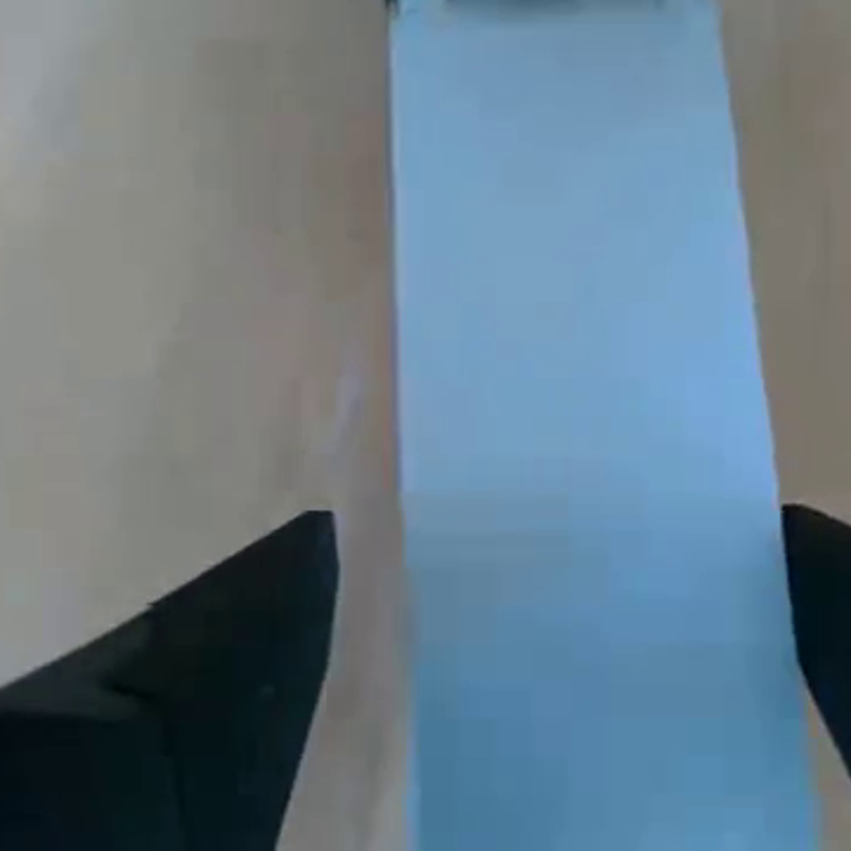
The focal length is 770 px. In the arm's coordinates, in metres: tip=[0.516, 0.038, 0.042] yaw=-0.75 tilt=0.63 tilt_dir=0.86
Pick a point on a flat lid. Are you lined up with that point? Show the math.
Flat lid: pixel (566, 355)
Going straight down, the gripper lands at: (567, 557)
Gap right in the picture ~ -0.001 m
Gap up in the picture ~ 0.025 m
Picture right, in the arm's axes = (cos(yaw), sin(yaw)) = (cos(-0.75), sin(-0.75)) = (0.732, -0.682)
Picture up, in the arm's axes = (-sin(yaw), cos(yaw)) = (0.682, 0.732)
Move = gap right * picture right + gap up * picture up = -0.001 * (0.732, -0.682) + 0.025 * (0.682, 0.732) = (0.016, 0.019) m
Target = tip + move = (0.516, 0.038) + (0.016, 0.019) = (0.532, 0.057) m
Length of the move = sqrt(0.016**2 + 0.019**2) = 0.025 m
Lined up (within 0.02 m)? 0.025 >= 0.02, so no
